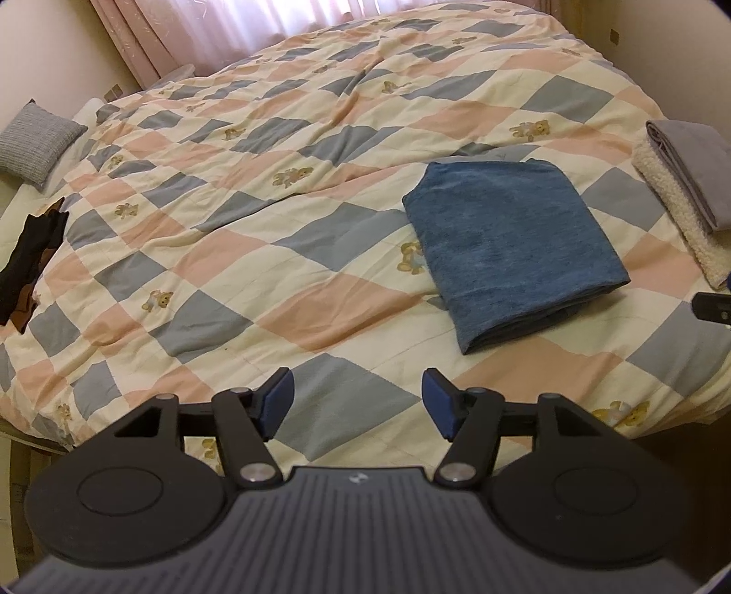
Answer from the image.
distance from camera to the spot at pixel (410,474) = 61 mm
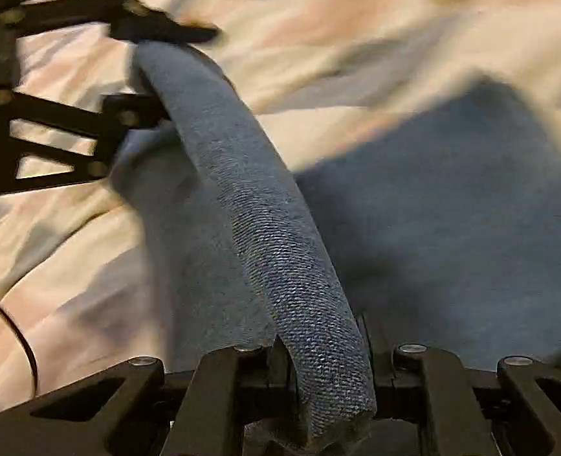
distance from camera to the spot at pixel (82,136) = 195 mm
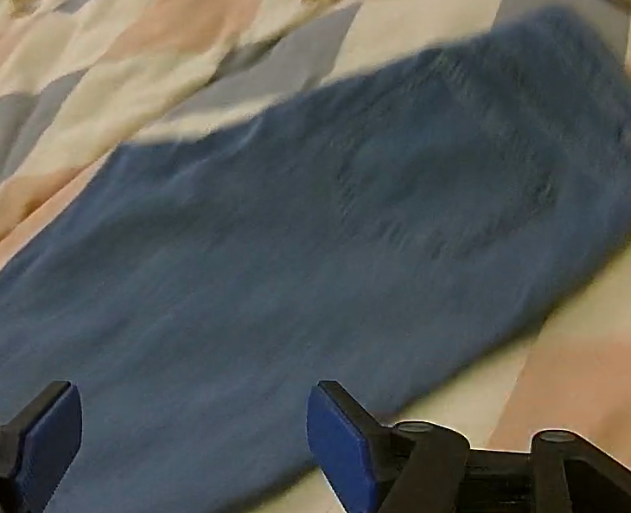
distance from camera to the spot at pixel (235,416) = 357 mm
